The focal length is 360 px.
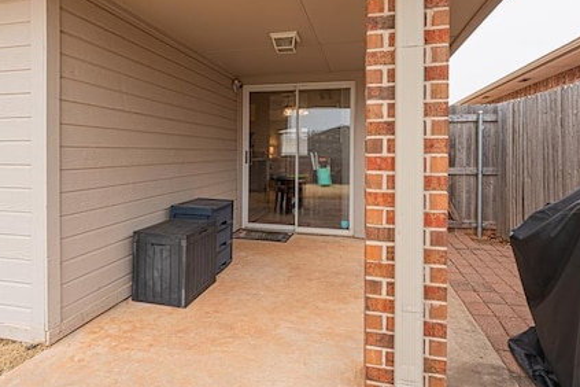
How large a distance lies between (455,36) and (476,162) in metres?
2.52

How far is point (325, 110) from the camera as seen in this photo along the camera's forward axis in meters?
5.23

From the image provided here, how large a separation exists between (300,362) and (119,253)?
5.50ft

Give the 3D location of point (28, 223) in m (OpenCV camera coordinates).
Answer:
(-1.68, 0.18, 2.20)

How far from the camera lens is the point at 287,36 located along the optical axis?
3.38 metres

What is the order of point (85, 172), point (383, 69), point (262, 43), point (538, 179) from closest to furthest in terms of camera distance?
point (383, 69) → point (85, 172) → point (262, 43) → point (538, 179)

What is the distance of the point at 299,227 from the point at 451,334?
122 inches

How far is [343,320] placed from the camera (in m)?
2.76

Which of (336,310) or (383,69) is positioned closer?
(383,69)

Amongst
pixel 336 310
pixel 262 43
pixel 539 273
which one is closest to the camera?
pixel 539 273

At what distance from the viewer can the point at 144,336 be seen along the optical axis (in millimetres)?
2422

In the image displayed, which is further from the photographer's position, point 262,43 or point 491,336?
point 262,43

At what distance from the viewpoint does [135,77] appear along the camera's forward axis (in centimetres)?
294

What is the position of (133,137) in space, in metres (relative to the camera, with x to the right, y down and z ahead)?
(-1.37, -0.49, 2.98)

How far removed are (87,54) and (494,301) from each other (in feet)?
12.0

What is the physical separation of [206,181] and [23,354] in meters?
2.67

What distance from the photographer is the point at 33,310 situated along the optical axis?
2.25m

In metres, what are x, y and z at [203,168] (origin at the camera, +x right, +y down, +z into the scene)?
(-1.10, -0.34, 4.42)

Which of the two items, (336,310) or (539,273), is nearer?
(539,273)

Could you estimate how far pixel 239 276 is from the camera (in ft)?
11.8

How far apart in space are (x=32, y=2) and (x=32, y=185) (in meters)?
1.17

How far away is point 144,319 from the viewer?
268cm

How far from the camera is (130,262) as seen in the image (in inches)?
120
